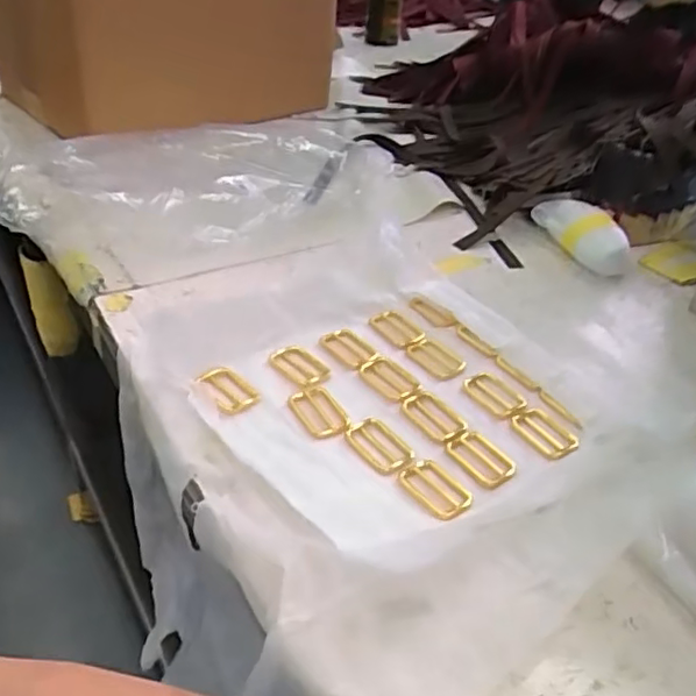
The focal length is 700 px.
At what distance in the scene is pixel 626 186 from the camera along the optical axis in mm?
748

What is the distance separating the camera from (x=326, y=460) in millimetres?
443

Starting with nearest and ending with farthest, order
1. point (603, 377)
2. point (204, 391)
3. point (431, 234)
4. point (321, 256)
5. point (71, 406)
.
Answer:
1. point (204, 391)
2. point (603, 377)
3. point (321, 256)
4. point (431, 234)
5. point (71, 406)

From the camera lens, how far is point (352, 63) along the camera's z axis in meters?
1.180

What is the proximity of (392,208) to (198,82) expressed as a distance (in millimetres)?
537

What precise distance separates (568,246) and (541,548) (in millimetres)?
398

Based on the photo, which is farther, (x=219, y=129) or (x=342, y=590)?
(x=219, y=129)

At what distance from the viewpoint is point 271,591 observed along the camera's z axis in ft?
1.160

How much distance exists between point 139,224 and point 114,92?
2.305 feet

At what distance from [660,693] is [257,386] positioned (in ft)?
0.992

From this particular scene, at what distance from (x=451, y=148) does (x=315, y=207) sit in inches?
9.60

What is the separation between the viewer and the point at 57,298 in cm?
102.2

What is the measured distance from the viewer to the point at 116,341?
52.8 cm

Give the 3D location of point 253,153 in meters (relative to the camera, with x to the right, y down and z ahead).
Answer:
(-0.105, -0.217, 0.780)

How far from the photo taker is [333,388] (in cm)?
50.6

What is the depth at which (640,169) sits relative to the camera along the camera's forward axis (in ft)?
2.393

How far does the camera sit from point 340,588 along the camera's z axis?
1.155 feet

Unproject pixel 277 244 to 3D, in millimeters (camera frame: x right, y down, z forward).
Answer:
(-67, -99, 672)

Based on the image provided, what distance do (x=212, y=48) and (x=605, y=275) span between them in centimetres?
64.4

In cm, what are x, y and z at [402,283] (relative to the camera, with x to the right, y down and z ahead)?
(4.6, -5.5, 59.7)

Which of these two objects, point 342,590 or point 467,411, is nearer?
point 342,590

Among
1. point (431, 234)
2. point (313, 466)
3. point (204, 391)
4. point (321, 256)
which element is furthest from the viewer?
point (431, 234)

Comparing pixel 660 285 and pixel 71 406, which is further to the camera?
pixel 71 406
